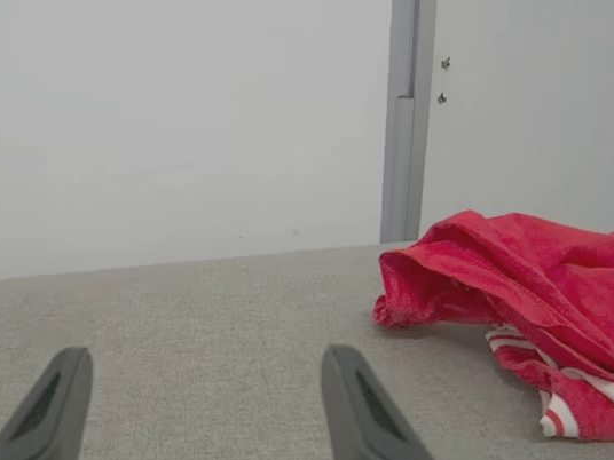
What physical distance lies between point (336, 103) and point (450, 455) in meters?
0.455

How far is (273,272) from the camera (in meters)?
0.450

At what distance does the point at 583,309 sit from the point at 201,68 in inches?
17.09

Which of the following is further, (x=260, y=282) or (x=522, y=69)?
(x=522, y=69)

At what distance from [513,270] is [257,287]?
18.0 cm

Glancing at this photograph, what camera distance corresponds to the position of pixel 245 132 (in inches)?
25.32

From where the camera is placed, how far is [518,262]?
314mm

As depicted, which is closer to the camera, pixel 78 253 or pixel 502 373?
pixel 502 373

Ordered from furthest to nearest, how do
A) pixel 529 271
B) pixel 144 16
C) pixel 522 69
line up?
1. pixel 522 69
2. pixel 144 16
3. pixel 529 271

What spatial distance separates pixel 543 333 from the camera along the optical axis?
304 mm

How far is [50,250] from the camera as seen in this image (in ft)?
2.094

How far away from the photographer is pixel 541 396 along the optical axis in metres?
0.313

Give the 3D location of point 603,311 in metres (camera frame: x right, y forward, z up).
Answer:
(0.154, 0.329, -0.044)

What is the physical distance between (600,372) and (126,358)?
250 mm

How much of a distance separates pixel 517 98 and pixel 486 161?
8.3 centimetres

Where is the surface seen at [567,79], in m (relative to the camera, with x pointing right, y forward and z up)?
(0.313, 0.772, 0.182)

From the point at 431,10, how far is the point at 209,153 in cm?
28.6

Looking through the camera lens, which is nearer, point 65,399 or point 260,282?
point 65,399

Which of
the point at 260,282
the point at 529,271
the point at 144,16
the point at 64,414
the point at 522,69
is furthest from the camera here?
the point at 522,69

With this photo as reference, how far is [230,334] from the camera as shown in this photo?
14.15 inches

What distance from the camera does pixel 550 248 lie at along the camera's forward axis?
13.85 inches

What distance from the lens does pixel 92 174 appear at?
61.7cm

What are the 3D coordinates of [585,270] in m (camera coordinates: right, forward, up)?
(0.155, 0.352, -0.024)
